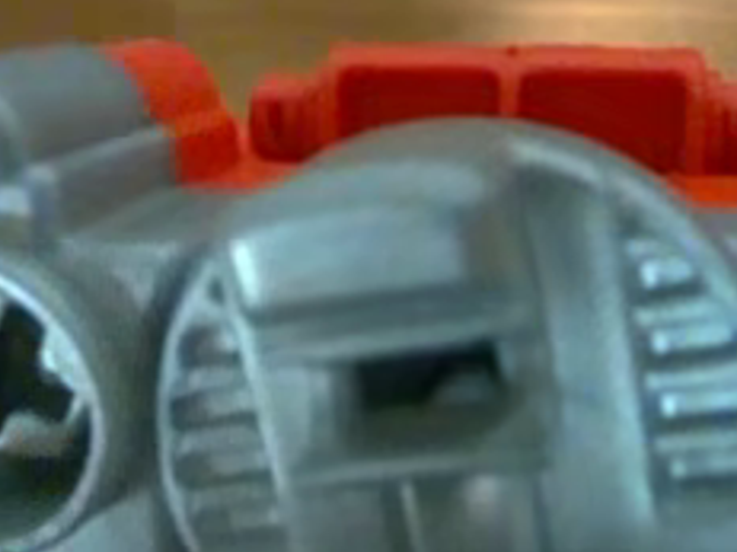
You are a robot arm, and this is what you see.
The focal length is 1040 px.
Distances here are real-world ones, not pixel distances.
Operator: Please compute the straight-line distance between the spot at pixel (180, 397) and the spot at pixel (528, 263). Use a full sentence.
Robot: The vector from the spot at pixel (180, 397) to the spot at pixel (528, 263) has a length of 2.4 cm.
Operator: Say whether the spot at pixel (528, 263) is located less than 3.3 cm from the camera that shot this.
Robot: no
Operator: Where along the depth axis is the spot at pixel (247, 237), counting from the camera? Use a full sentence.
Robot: The spot at pixel (247, 237) appears at a camera distance of 6.7 cm.
